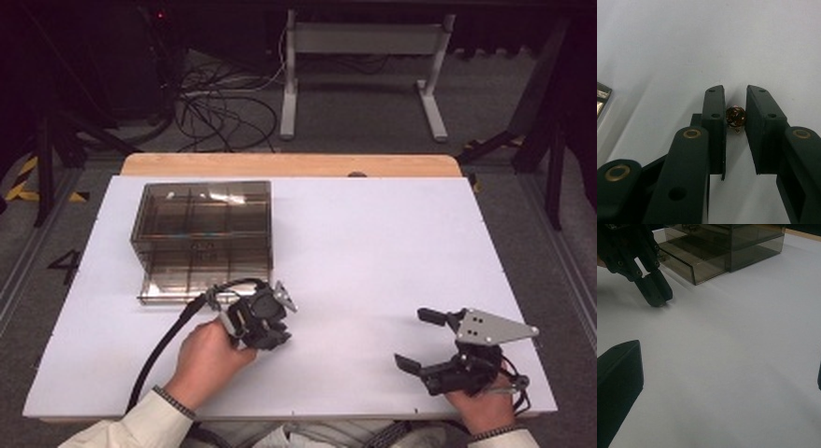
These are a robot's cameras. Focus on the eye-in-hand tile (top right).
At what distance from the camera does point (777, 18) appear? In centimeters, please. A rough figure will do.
12

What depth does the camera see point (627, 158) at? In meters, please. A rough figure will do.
0.11

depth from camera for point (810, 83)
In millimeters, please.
113

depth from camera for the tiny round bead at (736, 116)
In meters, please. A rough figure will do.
0.10

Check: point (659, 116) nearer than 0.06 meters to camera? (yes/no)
no

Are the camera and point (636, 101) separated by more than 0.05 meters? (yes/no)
yes

